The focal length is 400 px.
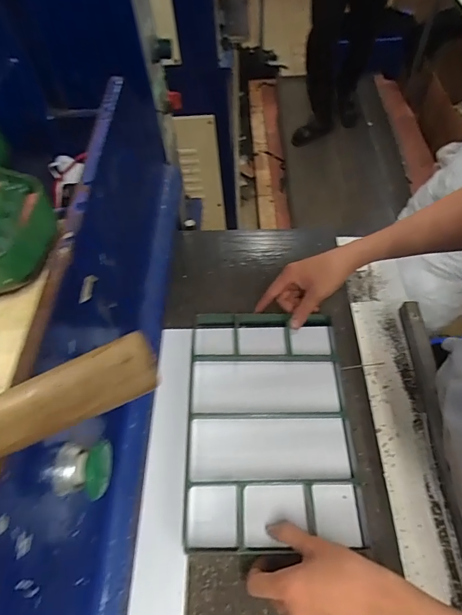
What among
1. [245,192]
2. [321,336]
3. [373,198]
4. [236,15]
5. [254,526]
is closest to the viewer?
[254,526]

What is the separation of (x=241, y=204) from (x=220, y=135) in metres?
0.728

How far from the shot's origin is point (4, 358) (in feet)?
0.818

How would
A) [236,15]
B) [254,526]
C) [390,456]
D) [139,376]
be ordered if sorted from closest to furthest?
[139,376], [254,526], [390,456], [236,15]

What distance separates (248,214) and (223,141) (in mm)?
708

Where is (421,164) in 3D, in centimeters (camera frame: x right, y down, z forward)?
(102.9, -76.9, 214.6)

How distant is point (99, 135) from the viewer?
1.160 feet

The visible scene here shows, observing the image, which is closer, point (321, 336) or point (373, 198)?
point (321, 336)

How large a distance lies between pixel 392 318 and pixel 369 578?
39.5 centimetres

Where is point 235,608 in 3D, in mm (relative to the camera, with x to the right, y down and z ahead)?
(5, 324, 428)

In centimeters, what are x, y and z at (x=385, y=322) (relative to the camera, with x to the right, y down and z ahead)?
(25.3, 2.5, 65.1)

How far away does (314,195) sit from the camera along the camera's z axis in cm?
230.3

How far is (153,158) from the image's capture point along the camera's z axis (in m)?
0.577

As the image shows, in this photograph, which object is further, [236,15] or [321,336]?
[236,15]

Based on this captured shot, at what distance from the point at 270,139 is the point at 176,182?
6.451 feet

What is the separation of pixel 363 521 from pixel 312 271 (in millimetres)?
321

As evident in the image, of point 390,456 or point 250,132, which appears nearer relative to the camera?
point 390,456

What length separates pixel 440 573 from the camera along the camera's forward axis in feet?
1.517

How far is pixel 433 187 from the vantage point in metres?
1.402

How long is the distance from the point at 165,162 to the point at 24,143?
0.655 feet

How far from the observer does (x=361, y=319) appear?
0.655 metres

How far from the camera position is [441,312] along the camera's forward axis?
5.159ft

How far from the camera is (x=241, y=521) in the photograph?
0.469 metres
